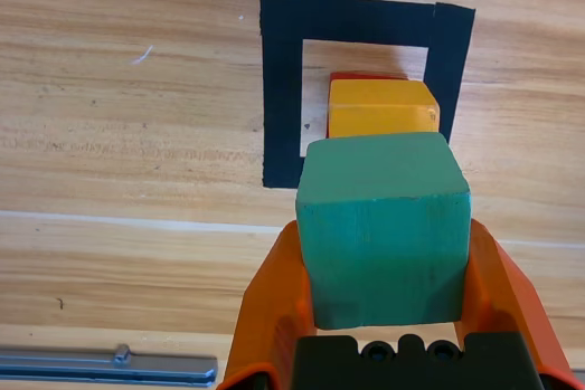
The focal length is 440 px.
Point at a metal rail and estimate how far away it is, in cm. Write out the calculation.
Location: (110, 362)
Edge pixels: (106, 382), (107, 351)
Size in the image = sqrt((107 - 106)^2 + (382 - 351)^2) = 31 px
Real size: about 2.1 cm
Distance from the camera = focal length * real size / size in the image = 440 * 2.1 / 31 = 29.8 cm
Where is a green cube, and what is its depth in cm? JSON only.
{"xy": [383, 235], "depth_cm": 10.7}
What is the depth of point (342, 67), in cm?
22.3
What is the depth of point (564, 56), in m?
0.222
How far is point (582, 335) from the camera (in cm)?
32.0
